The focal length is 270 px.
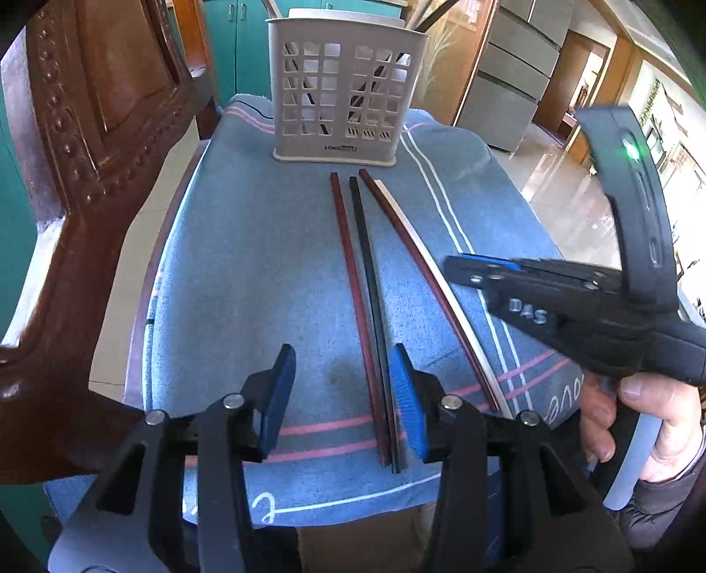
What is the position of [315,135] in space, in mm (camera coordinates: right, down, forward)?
(-27, -151, 245)

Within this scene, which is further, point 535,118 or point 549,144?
point 535,118

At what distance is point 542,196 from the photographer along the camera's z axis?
1.339 m

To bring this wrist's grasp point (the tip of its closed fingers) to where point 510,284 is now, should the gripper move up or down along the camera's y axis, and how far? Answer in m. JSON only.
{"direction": "up", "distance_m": 0.035}

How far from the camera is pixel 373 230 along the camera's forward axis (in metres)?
0.216

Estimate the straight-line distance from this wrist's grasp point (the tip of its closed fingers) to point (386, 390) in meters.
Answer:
0.038

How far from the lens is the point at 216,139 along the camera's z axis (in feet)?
0.746

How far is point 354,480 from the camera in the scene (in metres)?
0.114

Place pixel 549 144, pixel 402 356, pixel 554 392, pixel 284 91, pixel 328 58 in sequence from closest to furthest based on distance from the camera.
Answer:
pixel 402 356 < pixel 554 392 < pixel 328 58 < pixel 284 91 < pixel 549 144

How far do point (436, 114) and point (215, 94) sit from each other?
94.3 centimetres

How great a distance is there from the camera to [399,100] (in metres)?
0.213

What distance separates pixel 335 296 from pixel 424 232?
0.102 meters

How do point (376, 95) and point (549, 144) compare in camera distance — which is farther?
point (549, 144)

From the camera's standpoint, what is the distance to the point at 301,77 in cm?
18.9

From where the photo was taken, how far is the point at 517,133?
4.598 feet

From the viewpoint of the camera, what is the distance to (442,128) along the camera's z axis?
311mm

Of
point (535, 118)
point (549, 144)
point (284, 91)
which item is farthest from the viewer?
point (535, 118)

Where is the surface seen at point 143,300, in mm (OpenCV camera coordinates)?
(-140, 12, 154)

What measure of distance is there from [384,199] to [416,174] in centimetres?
7.6

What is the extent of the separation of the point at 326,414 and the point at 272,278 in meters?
0.094

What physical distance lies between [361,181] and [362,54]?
0.128 metres

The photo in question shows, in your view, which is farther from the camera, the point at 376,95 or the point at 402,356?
the point at 376,95

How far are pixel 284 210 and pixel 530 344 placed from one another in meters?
0.227

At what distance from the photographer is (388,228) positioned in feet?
0.718

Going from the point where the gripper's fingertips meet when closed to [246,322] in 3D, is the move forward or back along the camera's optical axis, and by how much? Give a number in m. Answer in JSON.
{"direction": "forward", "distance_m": 0.026}

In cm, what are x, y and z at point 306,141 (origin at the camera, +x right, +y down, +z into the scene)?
(-3.7, -14.7, 25.0)

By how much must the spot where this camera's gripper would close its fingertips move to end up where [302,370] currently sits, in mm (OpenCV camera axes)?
(-22, 14, 16)
